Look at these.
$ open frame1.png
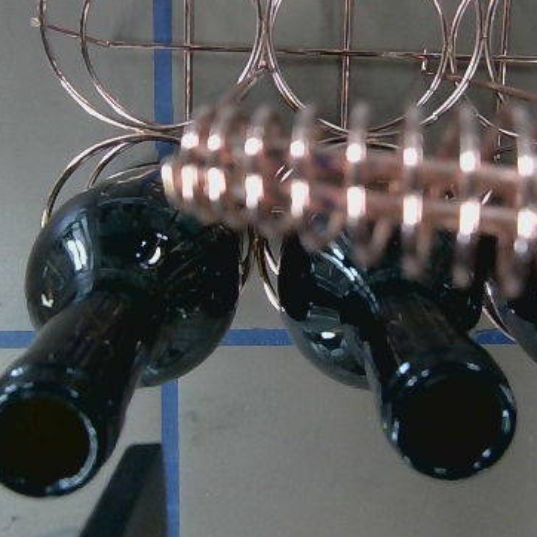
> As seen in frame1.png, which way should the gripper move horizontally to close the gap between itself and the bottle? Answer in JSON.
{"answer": "left"}
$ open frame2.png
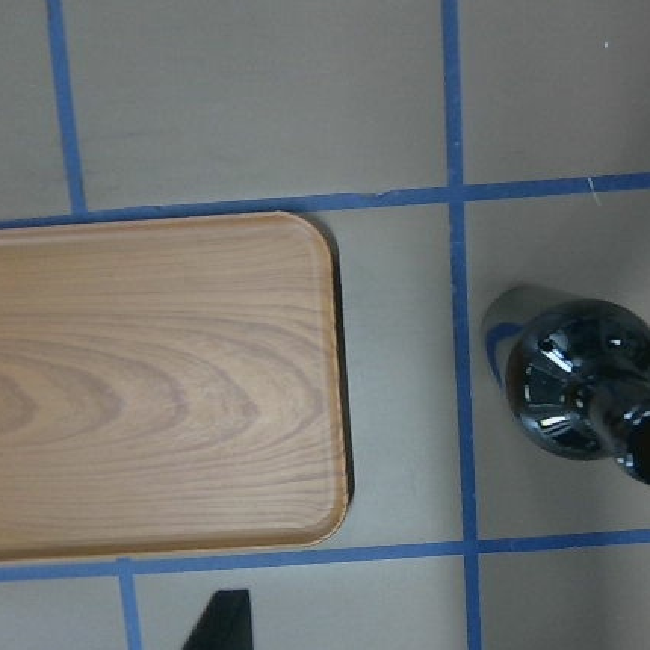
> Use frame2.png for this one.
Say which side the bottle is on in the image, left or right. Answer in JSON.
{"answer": "right"}
